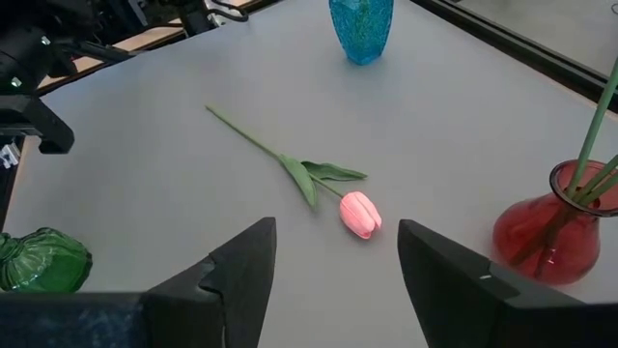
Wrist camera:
<question>Which gripper side, left or right, should face away from the vase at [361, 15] for a sideways push, as the camera sees it?</question>
<answer>Left.</answer>
<question>A scan reads the image's pixels row by row starting from the top. Which does it reach first, the green leaf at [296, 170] or the vase?</question>
<answer>The vase.</answer>
<question>From the camera's perspective, if the gripper moves sideways to knock the vase aside, is the gripper side farthest from the vase its right or left?</question>
<answer>Left.</answer>
